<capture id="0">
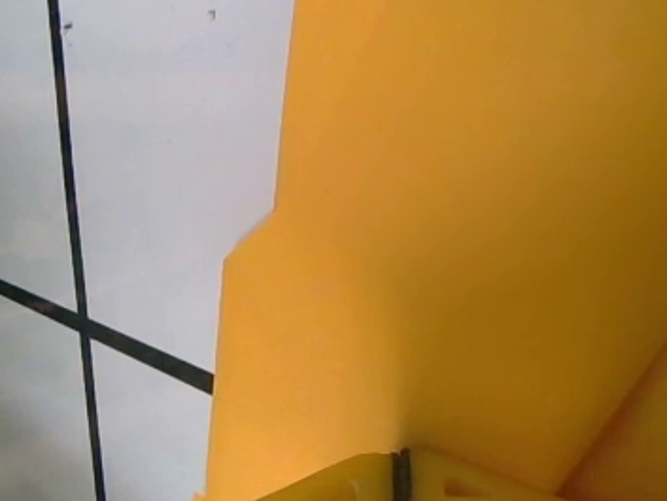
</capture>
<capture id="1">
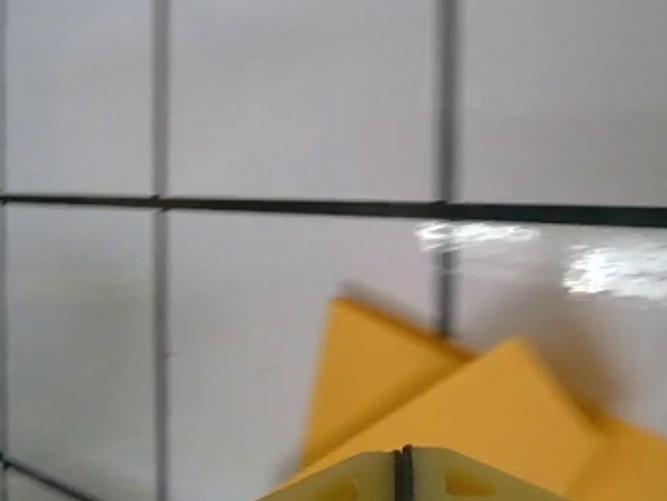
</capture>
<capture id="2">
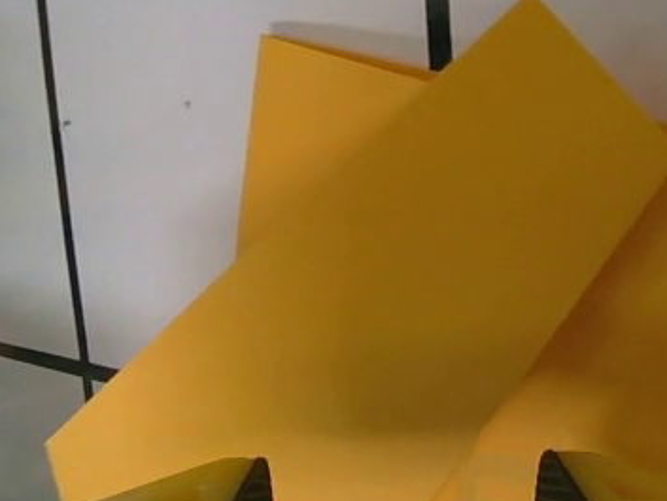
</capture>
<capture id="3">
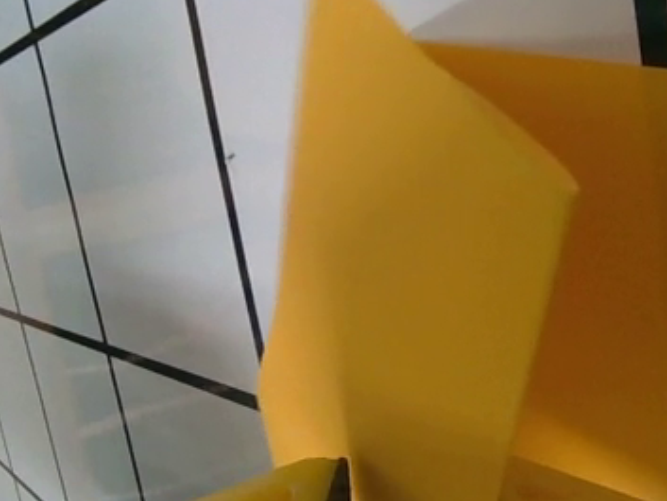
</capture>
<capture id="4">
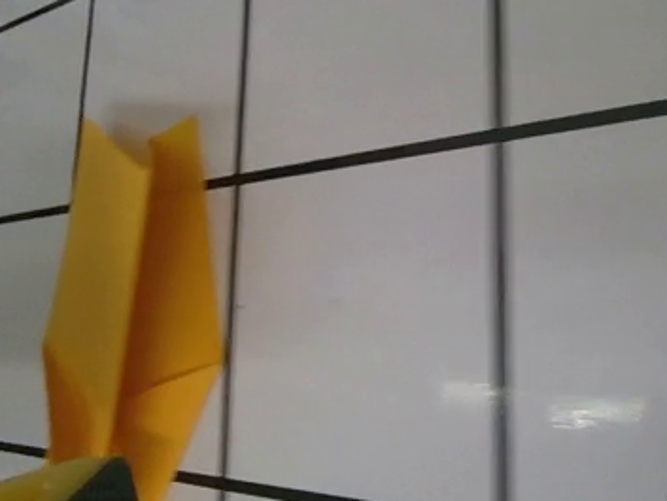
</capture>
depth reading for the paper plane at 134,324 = 27.8 centimeters
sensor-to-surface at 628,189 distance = 17.2 centimeters
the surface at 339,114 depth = 23.3 centimeters
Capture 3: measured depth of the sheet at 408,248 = 9.1 centimeters
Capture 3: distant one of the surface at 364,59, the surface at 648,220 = the surface at 364,59
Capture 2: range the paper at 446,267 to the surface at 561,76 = 2.9 centimeters
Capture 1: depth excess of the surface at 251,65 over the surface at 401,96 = 3.1 centimeters
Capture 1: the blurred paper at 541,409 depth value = 13.9 centimeters
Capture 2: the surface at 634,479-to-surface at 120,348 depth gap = 8.9 centimeters
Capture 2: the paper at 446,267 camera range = 10.0 centimeters
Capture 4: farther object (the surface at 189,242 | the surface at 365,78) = the surface at 189,242
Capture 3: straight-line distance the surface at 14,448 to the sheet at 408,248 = 37.6 centimeters
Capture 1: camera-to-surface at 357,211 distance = 17.4 centimeters
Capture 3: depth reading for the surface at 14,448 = 40.7 centimeters
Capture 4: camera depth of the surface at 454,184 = 20.3 centimeters
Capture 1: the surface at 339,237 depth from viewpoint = 17.8 centimeters
